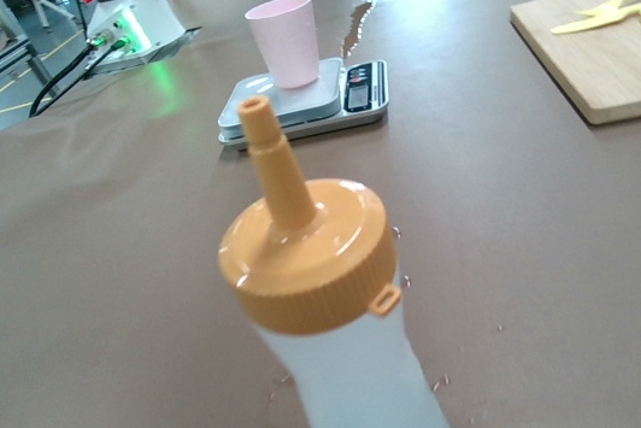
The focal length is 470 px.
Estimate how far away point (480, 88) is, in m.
0.525
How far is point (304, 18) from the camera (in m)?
0.502
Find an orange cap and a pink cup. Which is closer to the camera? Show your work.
Orange cap: at (310, 254), depth ≈ 12.7 cm
Pink cup: at (283, 28), depth ≈ 49.8 cm
Compare the depths: 12.7 < 49.8
Closer: orange cap
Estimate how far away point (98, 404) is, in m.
0.323
